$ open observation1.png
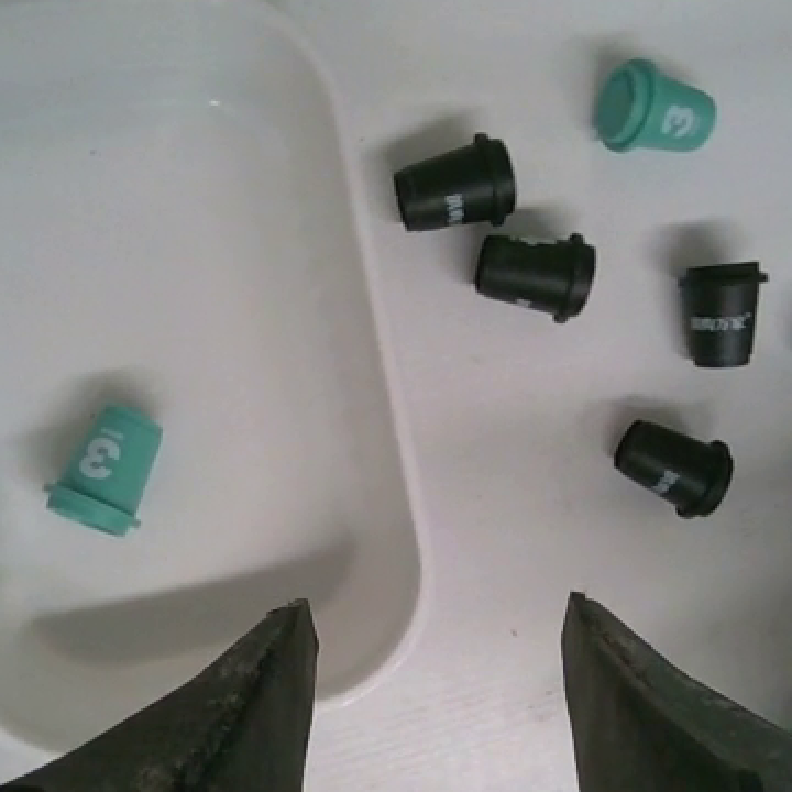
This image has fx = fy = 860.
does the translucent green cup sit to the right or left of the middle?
Right.

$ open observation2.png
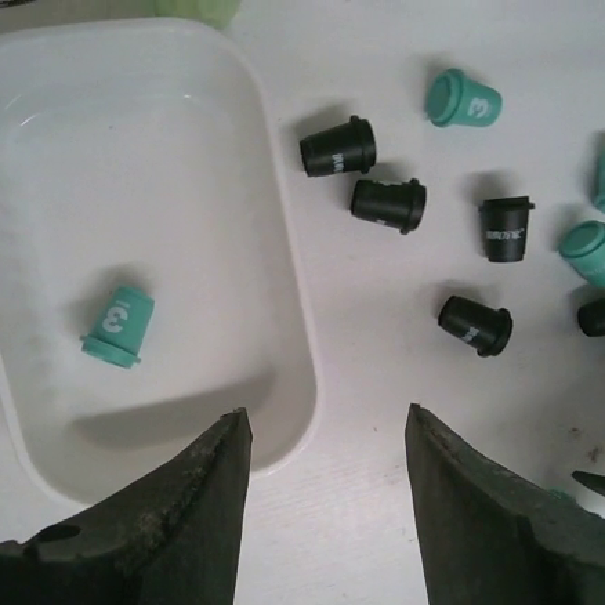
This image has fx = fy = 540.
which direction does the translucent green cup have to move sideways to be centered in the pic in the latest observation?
Left.

